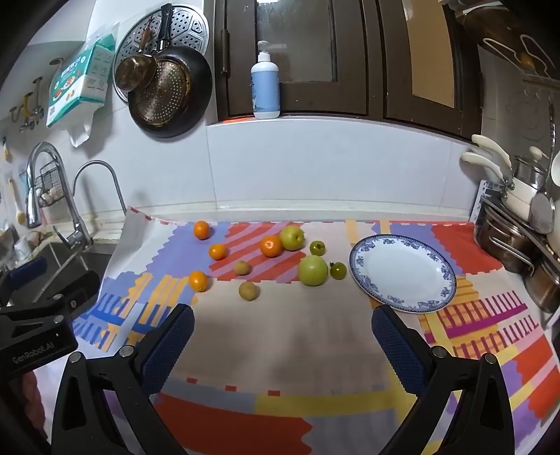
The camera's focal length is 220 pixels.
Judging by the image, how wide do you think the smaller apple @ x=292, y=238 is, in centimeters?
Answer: In reality, the smaller apple @ x=292, y=238 is 4.6 cm wide.
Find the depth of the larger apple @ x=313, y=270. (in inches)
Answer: The depth of the larger apple @ x=313, y=270 is 12.9 in.
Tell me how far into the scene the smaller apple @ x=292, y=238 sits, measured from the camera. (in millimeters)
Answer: The camera sees the smaller apple @ x=292, y=238 at a depth of 403 mm.
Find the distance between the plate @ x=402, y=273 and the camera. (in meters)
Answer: The range from the camera to the plate @ x=402, y=273 is 0.350 m.
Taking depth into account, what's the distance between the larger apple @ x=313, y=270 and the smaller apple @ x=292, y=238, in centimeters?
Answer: The distance separating the larger apple @ x=313, y=270 and the smaller apple @ x=292, y=238 is roughly 9.6 cm.
